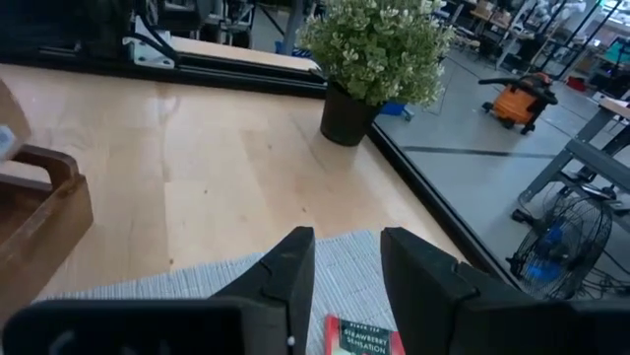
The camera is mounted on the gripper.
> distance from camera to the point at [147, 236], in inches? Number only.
10.1
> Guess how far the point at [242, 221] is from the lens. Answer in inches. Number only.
11.8
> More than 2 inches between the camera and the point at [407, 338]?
Yes
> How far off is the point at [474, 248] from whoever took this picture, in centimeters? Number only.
35.0
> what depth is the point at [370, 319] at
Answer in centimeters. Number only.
26.0
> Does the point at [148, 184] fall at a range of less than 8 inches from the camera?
No
